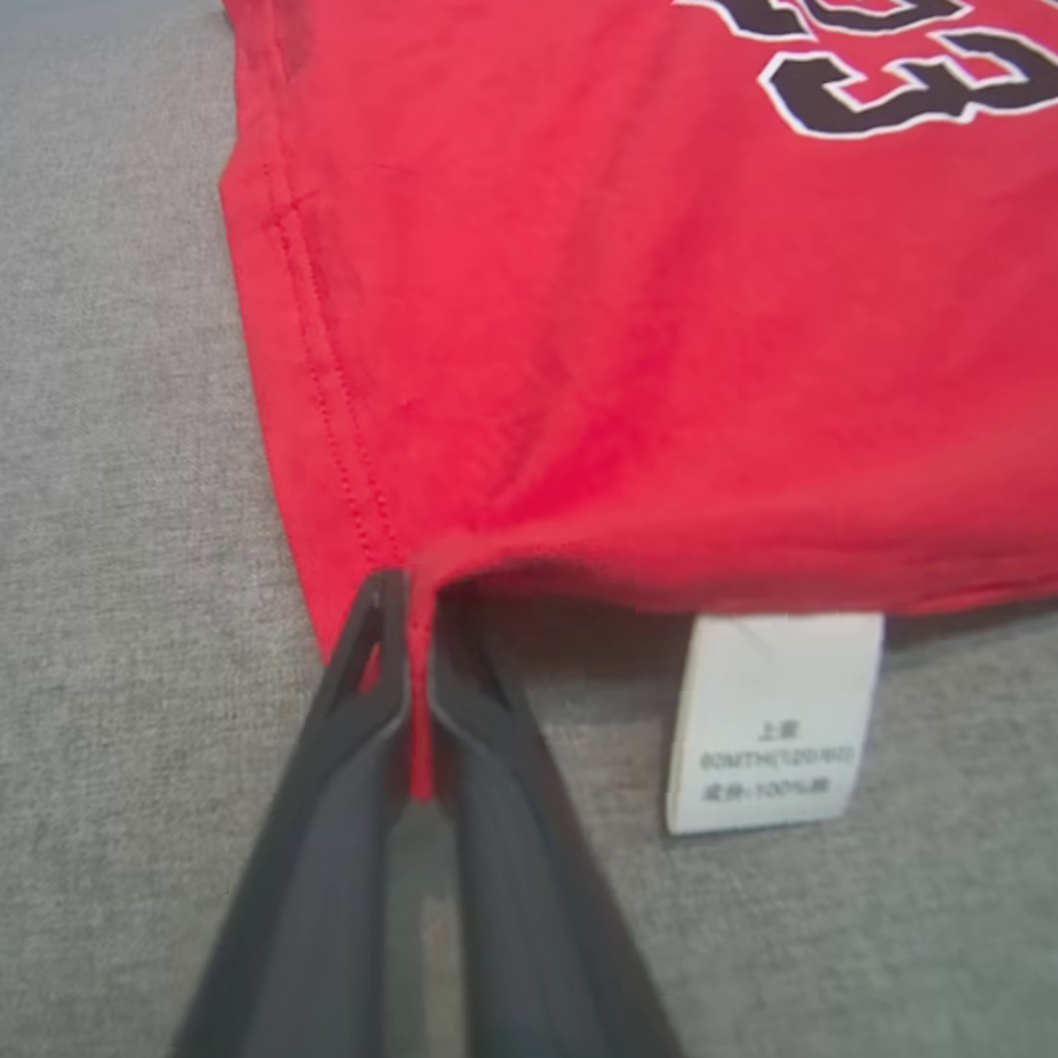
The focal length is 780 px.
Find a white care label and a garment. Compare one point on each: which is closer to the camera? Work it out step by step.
White care label: pixel (782, 669), depth ≈ 10.3 cm
Garment: pixel (837, 267), depth ≈ 15.4 cm
Compare the depths: 10.3 < 15.4
Closer to the camera: white care label
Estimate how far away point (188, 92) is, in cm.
23.9
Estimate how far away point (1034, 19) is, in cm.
20.2
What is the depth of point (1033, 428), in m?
0.119
